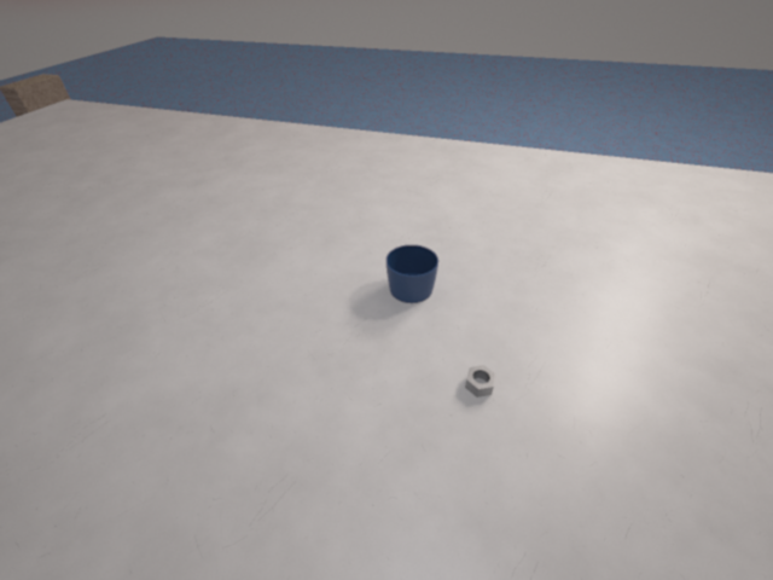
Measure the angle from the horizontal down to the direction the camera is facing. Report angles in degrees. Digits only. 41
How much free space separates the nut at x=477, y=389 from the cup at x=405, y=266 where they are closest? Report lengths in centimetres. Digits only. 11.2
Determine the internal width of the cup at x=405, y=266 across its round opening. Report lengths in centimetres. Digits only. 5.8
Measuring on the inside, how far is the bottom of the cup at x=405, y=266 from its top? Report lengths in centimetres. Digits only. 4.0
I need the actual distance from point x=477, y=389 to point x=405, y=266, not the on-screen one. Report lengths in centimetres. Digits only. 19.3
